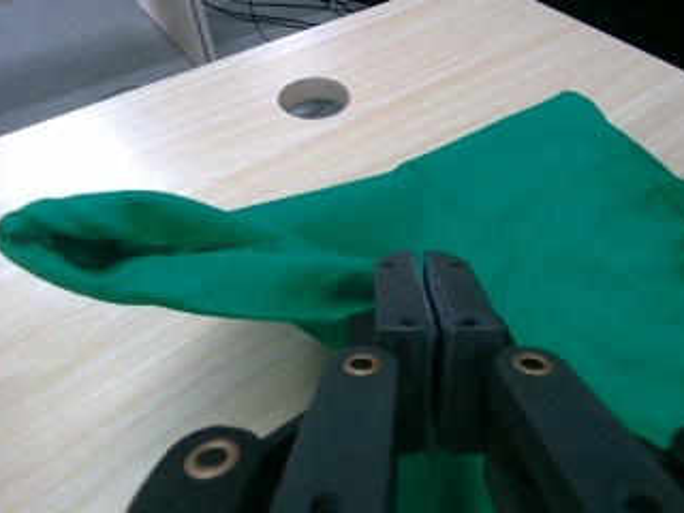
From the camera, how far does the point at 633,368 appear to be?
0.628 ft

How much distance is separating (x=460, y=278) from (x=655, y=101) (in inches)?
12.50

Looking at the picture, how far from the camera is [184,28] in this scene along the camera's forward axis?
1.56m

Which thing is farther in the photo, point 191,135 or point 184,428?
point 191,135

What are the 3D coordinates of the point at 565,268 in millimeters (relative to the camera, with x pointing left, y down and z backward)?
(-113, 6, -226)

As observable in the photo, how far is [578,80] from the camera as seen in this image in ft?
1.09

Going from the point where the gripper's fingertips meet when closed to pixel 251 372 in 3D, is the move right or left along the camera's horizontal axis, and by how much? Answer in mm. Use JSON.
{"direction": "left", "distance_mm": 58}

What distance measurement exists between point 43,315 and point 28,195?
0.09 meters

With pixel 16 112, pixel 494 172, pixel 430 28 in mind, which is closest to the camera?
pixel 494 172

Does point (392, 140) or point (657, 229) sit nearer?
point (657, 229)

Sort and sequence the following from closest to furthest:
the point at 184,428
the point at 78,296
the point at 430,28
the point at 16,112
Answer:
the point at 184,428
the point at 78,296
the point at 430,28
the point at 16,112

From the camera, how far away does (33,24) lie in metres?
1.83

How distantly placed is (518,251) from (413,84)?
16.4 cm

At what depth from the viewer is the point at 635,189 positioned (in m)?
0.25

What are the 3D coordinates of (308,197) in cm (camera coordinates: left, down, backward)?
(1.6, -2.9, -23.3)

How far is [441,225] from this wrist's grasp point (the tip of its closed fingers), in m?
0.14

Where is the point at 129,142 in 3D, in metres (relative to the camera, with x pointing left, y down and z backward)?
(0.133, -0.072, -0.304)

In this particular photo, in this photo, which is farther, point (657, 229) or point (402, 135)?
point (402, 135)

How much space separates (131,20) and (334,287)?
2.07 m

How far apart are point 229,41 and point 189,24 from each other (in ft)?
0.67

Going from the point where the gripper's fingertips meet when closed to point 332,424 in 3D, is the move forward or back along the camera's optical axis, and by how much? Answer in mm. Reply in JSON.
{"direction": "back", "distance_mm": 53}

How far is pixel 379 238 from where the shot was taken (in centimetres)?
23.4

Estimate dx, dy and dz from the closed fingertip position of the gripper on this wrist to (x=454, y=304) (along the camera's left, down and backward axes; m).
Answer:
(-0.002, 0.001, 0.026)

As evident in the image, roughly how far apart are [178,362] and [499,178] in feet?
0.64

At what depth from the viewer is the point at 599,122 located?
11.12 inches

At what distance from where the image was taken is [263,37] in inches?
66.97

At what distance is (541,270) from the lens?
22.5cm
